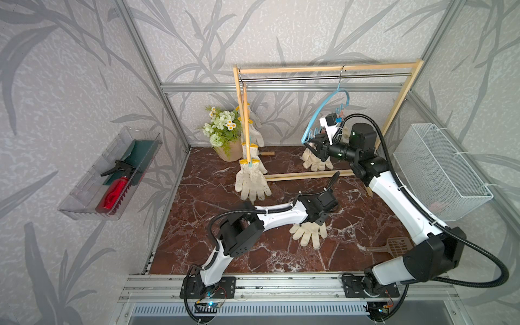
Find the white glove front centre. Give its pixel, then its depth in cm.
(254, 133), 89.9 cm
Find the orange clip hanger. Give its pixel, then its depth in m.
(246, 99), 0.659 m
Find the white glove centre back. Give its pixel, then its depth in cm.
(252, 116), 97.6 cm
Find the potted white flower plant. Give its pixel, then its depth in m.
(223, 128), 0.891 m
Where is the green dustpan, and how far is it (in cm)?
(140, 154), 76.4 cm
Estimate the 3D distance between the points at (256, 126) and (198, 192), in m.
0.46
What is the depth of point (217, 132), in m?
0.92
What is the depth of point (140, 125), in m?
0.85
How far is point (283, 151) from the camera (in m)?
1.21
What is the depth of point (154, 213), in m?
0.95
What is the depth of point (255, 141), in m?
0.94
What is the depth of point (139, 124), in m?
0.85
